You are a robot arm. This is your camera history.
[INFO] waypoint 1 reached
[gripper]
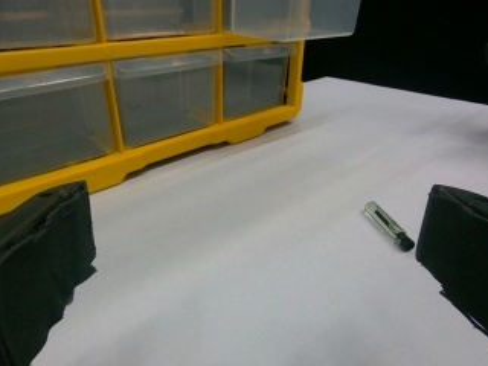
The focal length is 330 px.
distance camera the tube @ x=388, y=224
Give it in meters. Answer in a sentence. It's 0.246 m away.
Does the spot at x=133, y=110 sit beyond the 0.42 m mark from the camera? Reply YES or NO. NO.
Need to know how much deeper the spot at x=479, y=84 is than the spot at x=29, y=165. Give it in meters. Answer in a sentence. The spot at x=479, y=84 sits 0.390 m further back.
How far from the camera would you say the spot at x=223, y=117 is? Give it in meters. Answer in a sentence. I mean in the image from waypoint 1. It's about 0.379 m away.
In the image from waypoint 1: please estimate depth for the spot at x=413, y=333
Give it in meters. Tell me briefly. Somewhere near 0.174 m.
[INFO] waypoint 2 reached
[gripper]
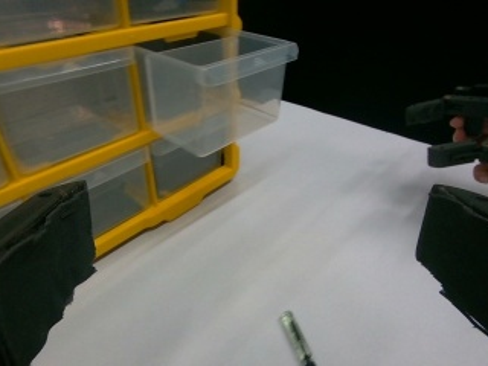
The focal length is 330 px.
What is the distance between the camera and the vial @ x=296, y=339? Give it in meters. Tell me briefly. Roughly 0.273 m.
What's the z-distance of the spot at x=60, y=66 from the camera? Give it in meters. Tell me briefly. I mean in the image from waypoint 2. Estimated at 0.237 m.
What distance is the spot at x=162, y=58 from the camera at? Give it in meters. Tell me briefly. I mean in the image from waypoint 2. Estimated at 0.264 m.
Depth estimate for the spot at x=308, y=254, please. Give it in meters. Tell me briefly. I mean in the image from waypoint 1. Estimated at 0.226 m.
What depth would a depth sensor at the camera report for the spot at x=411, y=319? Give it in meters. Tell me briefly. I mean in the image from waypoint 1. 0.181 m from the camera.
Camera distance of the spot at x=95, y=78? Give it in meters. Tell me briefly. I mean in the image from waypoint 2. Close to 0.269 m.
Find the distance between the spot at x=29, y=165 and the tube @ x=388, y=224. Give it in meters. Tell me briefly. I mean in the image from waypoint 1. About 0.280 m, straight-line.
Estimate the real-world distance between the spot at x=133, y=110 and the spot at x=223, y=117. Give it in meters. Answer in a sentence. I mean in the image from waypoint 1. I'd say 0.112 m.
